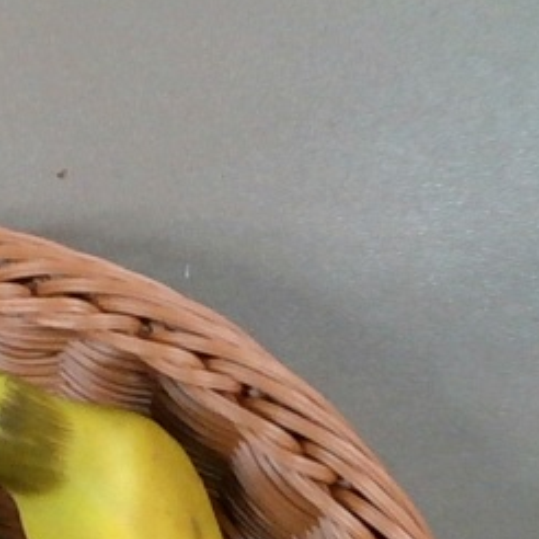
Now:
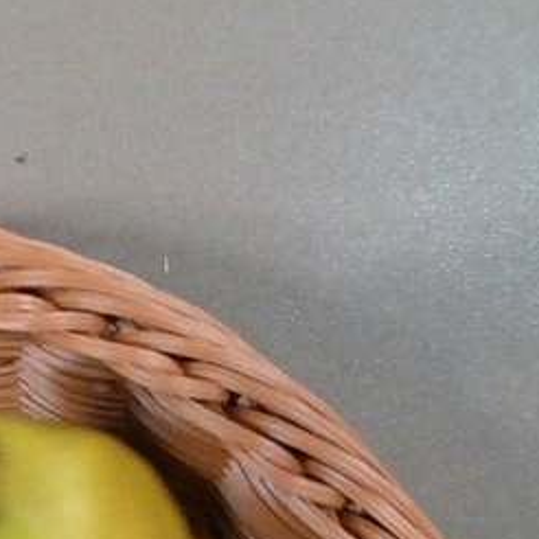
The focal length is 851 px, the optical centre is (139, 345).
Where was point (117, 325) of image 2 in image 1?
[150, 326]
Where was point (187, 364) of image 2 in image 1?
[208, 360]
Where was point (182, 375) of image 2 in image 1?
[204, 369]
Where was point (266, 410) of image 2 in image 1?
[272, 400]
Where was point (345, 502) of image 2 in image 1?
[336, 478]
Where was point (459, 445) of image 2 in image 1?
[439, 437]
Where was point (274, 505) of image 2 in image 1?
[277, 479]
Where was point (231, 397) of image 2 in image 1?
[243, 389]
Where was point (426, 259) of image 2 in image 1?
[416, 273]
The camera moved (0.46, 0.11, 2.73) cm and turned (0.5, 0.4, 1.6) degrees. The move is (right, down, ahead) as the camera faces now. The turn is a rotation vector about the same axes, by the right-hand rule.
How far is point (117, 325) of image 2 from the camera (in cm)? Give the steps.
In image 1: (150, 326)
Lens distortion: small
Corrected for the turn = (150, 326) rotated by (-0.5, -0.4, -1.6) degrees = (144, 333)
Shift in x = 144 − 117 = 27 px
Pixels from centre = 144 − 139 = 5 px
Depth = (focal length × move right − pixels from centre × move ahead) ÷ shift = (851 × 0.46 − 5 × 2.73) ÷ 27 = (391.46 − 13.65) ÷ 27 = 377.81 ÷ 27 = 14.0 cm
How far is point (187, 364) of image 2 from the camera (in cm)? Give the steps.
In image 1: (208, 360)
Lens distortion: small
Corrected for the turn = (208, 360) rotated by (-0.5, -0.4, -1.6) degrees = (203, 366)
Shift in x = 203 − 187 = 16 px
Pixels from centre = 203 − 139 = 64 px
Depth = (focal length × move right − pixels from centre × move ahead) ÷ shift = (851 × 0.46 − 64 × 2.73) ÷ 16 = (391.46 − 174.72) ÷ 16 = 216.74 ÷ 16 = 13.5 cm
